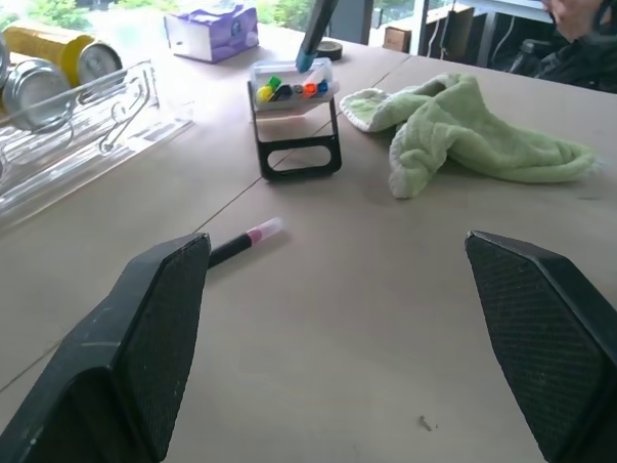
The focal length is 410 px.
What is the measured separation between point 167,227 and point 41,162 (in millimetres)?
127

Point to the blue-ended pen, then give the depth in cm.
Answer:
(315,24), 32.4 cm

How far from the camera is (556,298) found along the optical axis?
68 mm

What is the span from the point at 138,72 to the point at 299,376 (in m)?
0.325

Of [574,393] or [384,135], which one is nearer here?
[574,393]

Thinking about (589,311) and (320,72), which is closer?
(589,311)

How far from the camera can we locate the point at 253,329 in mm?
246

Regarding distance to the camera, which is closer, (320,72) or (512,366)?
(512,366)

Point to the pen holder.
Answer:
(296,116)

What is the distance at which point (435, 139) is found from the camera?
340 mm

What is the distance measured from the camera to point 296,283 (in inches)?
10.91

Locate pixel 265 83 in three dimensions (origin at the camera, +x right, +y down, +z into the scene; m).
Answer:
(-0.037, -0.127, 0.346)

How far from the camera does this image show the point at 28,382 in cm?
21.7

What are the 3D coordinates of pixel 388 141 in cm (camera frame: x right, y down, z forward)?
(8.4, -9.4, 42.8)

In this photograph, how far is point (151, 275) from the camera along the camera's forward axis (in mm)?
71

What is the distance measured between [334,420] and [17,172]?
1.003ft

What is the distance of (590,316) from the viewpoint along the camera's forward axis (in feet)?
0.207

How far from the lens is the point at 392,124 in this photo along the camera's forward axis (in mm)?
411
